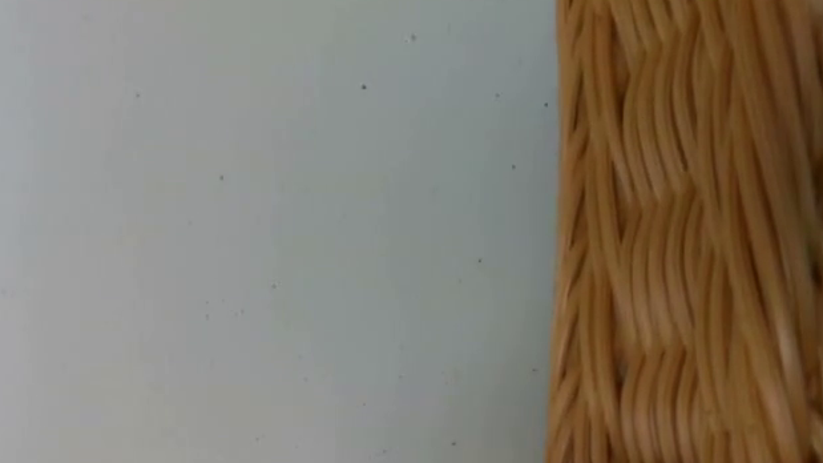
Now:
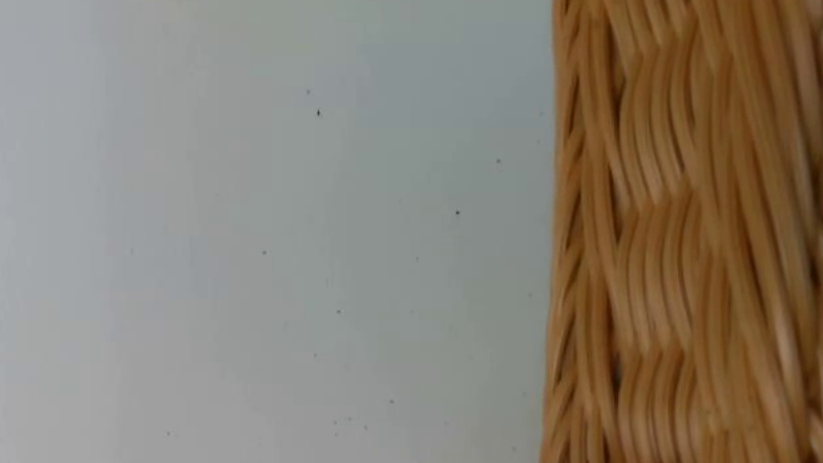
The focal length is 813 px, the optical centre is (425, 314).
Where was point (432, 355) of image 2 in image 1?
[323, 238]
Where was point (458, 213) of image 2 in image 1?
[363, 84]
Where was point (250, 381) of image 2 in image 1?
[108, 241]
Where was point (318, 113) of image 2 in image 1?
out of view
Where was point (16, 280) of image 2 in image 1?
out of view
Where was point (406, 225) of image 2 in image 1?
[304, 88]
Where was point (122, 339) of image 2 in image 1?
out of view
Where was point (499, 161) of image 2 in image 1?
[412, 34]
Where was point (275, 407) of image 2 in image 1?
[137, 275]
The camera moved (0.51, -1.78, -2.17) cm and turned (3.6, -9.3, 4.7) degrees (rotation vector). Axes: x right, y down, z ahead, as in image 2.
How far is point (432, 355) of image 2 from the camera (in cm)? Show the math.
In image 1: (323, 238)
Lens distortion: small
Corrected for the turn = (323, 238) rotated by (-3.6, 9.3, -4.7) degrees = (452, 293)
Shift in y = 293 - 355 = -62 px
Pixels from centre = 293 - 314 = -21 px
Depth = (focal length * move down - pixels from centre * move ahead) / shift = (813 * (-1.78) - (-21) * (-2.17)) / (-62) = (-1447.14 - 45.57) / (-62) = -1492.71 / (-62) = 24.1 cm
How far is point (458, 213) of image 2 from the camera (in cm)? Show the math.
In image 1: (363, 84)
Lens distortion: small
Corrected for the turn = (363, 84) rotated by (-3.6, 9.3, -4.7) degrees = (479, 139)
Shift in y = 139 - 213 = -74 px
Pixels from centre = 139 - 314 = -175 px
Depth = (focal length * move down - pixels from centre * move ahead) / shift = (813 * (-1.78) - (-175) * (-2.17)) / (-74) = (-1447.14 - 379.75) / (-74) = -1826.89 / (-74) = 24.7 cm
